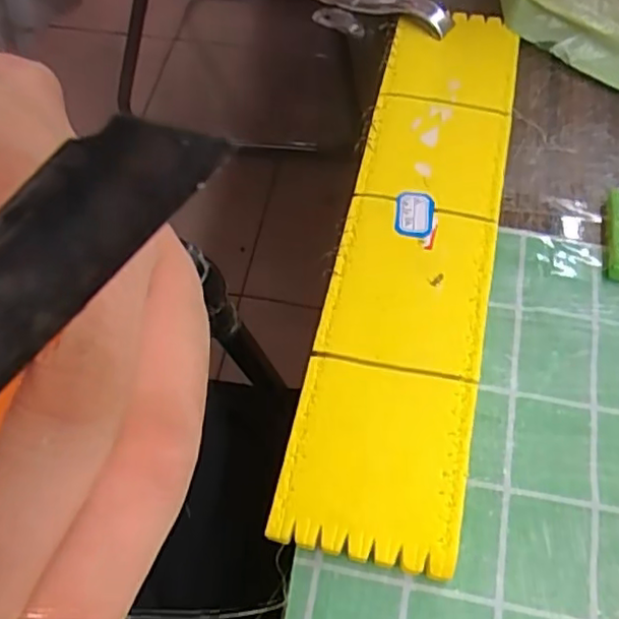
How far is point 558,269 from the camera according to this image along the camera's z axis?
34.8cm

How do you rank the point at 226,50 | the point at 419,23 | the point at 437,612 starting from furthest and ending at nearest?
the point at 226,50 → the point at 419,23 → the point at 437,612

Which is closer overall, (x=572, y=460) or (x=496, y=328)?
(x=572, y=460)

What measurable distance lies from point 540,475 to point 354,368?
0.319 feet

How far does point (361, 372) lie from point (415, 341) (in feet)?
0.10

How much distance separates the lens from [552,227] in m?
0.36

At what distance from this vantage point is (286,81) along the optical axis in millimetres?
1562

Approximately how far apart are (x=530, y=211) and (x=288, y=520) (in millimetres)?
217

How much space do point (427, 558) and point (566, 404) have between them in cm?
10.3

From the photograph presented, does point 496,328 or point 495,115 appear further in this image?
point 495,115

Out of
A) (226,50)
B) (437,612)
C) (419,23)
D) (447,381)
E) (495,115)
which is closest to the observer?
(437,612)

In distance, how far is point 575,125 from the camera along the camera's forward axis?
39.6cm

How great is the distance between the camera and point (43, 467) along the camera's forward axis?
0.07 m

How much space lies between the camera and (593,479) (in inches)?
11.50

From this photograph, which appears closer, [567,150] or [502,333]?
[502,333]

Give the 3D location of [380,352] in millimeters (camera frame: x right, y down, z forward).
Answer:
(35, 21, 314)

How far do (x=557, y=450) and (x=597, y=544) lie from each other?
4.2cm

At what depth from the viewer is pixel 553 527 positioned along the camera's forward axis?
283 mm

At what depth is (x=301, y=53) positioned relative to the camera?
1.44m

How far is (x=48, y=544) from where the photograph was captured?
0.247ft

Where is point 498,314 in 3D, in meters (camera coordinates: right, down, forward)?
(0.098, 0.003, 0.335)

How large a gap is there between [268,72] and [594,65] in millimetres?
1238

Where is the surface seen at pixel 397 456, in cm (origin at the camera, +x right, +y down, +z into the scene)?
(3.9, 6.5, 28.8)
